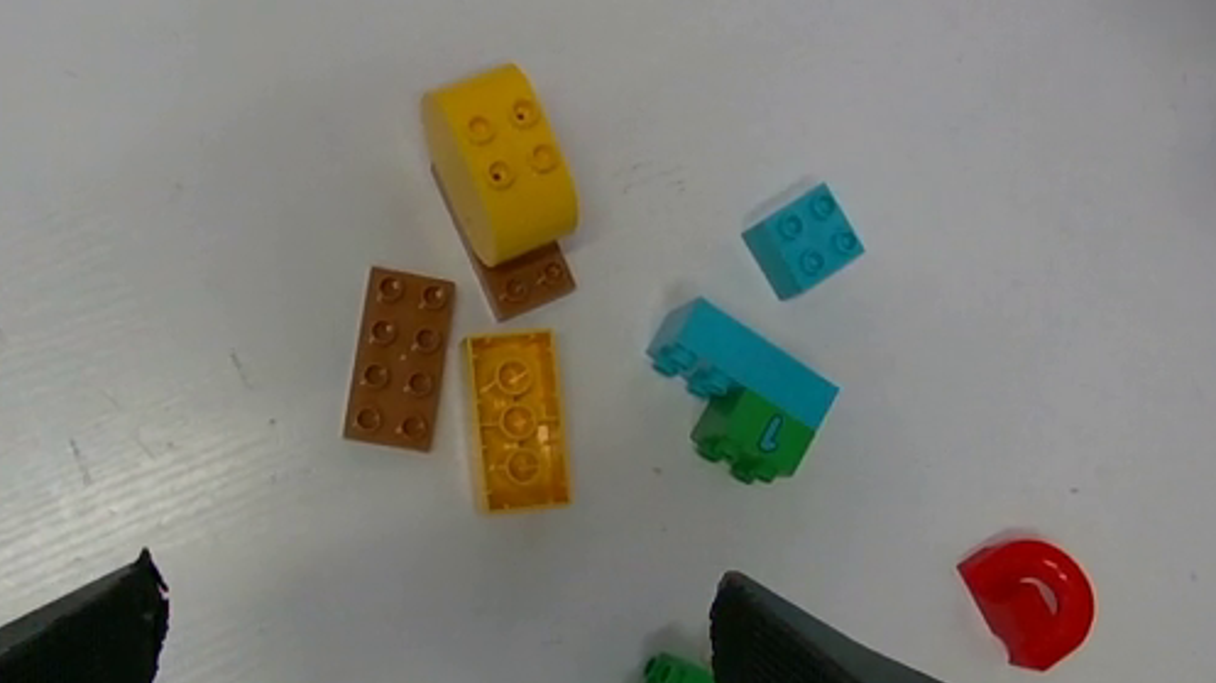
> Can you estimate how wide the small teal brick at pixel [806, 238] actually is?
A. 3.6 cm B. 2.5 cm C. 1.7 cm D. 5.2 cm
A. 3.6 cm
> Work out which of the yellow brick at pixel [497, 153] and the small teal brick at pixel [806, 238] is closer to the camera.
A. the small teal brick B. the yellow brick
B. the yellow brick
